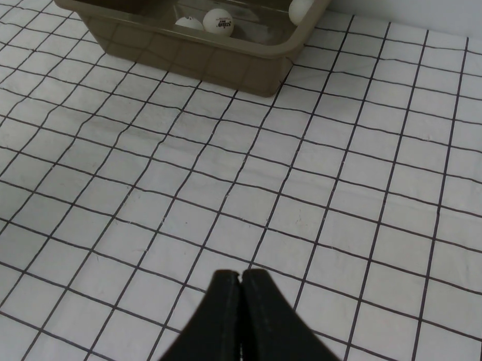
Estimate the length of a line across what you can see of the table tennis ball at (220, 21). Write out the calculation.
True size ≈ 3.9 cm
Endpoints: (203, 17), (233, 24)
Apparent size = √((233 − 203)² + (24 − 17)²) = 31 px
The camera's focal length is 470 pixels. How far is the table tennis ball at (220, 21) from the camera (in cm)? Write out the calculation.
Distance from the camera = focal length × true size ÷ apparent size = 470 × 3.9 ÷ 31 = 59.1 cm
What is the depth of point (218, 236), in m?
0.44
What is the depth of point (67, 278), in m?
0.43
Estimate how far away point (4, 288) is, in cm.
43.1
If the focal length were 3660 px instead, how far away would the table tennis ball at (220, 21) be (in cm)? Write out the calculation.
Distance from the camera = focal length × true size ÷ apparent size = 3660 × 3.9 ÷ 31 = 460.5 cm
